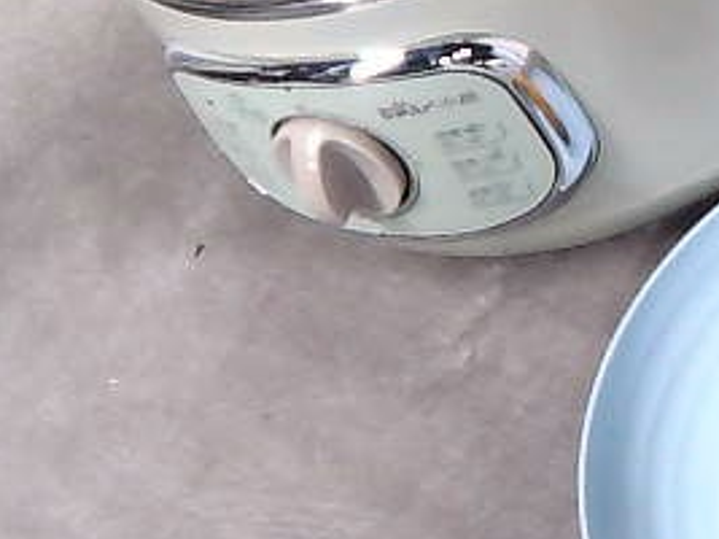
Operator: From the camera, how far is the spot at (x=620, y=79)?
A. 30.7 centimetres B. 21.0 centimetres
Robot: A. 30.7 centimetres
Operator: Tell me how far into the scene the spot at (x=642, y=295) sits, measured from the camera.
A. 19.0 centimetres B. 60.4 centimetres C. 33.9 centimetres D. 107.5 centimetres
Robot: C. 33.9 centimetres
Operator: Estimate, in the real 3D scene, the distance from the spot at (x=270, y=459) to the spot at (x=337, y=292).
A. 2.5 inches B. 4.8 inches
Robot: A. 2.5 inches
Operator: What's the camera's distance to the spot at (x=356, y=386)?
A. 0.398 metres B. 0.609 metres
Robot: A. 0.398 metres
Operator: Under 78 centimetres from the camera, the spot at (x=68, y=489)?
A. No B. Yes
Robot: B. Yes
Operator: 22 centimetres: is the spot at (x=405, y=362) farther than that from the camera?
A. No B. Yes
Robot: B. Yes
